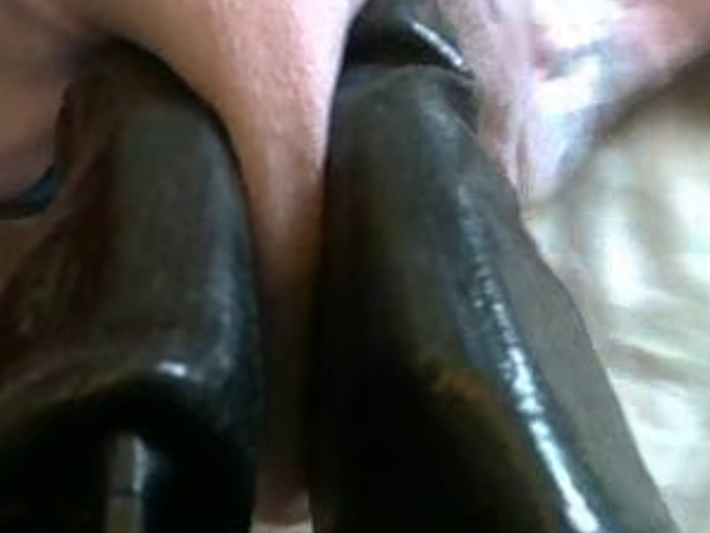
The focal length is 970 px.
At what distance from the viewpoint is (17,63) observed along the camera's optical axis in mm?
94

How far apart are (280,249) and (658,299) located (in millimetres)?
429

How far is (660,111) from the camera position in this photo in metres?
0.55

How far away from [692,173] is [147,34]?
0.49m

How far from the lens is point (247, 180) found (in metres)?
0.06

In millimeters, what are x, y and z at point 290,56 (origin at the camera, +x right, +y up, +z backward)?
(-5, 15, -65)

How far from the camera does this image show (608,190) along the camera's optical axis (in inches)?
19.73

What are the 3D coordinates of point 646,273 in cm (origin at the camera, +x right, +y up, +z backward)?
(13.6, -0.3, -47.4)

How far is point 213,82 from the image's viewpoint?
0.210 ft

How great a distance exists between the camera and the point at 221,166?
0.06 meters

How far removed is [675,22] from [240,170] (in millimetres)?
566

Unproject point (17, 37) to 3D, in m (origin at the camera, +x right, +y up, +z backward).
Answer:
(-0.034, 0.023, -0.091)

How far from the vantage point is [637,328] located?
45.4cm

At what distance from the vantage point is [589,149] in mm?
517

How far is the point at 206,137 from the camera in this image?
0.199 feet
